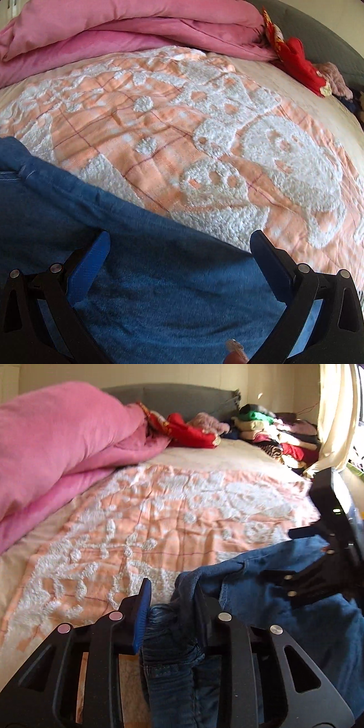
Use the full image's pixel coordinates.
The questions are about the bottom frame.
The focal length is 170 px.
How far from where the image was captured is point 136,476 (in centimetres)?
41.2

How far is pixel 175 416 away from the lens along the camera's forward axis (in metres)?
0.811

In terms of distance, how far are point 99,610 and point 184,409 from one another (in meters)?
1.932

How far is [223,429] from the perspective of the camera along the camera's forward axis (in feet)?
4.171

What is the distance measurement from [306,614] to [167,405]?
1.964 metres

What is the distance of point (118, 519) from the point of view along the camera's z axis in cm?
26.4

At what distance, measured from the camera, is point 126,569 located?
7.87 inches

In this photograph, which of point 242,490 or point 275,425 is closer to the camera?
point 242,490

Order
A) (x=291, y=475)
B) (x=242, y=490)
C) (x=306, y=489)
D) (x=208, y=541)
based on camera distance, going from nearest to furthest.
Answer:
1. (x=208, y=541)
2. (x=242, y=490)
3. (x=306, y=489)
4. (x=291, y=475)

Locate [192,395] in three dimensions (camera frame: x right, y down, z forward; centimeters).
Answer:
(14.7, -157.5, 131.0)

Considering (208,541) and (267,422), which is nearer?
(208,541)

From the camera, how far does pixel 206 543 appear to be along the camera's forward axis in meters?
0.242

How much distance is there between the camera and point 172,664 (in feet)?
0.404

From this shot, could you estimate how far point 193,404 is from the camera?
136.5 cm

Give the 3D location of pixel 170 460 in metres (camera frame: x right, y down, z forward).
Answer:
(-0.038, -0.330, 0.607)

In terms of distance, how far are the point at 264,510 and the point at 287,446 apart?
1523 mm

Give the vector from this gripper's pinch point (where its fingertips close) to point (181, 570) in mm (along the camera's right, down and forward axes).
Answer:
(10, -4, 77)

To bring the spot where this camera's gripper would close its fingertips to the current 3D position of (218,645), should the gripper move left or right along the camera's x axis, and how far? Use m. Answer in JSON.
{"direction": "right", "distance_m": 0.027}

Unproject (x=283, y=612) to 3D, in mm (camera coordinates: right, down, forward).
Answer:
(111, 72, 154)

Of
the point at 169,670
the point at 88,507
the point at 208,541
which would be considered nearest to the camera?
the point at 169,670

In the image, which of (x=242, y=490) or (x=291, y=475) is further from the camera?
(x=291, y=475)

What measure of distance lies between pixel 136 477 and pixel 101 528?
0.225 meters

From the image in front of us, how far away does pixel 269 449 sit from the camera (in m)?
1.236

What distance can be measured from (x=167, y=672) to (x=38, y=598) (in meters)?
0.176

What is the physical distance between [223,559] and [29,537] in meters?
0.352

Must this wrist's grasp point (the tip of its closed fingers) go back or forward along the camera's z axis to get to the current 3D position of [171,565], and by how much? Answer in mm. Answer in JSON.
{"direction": "forward", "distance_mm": 81}

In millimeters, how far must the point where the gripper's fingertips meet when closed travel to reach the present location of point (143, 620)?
47
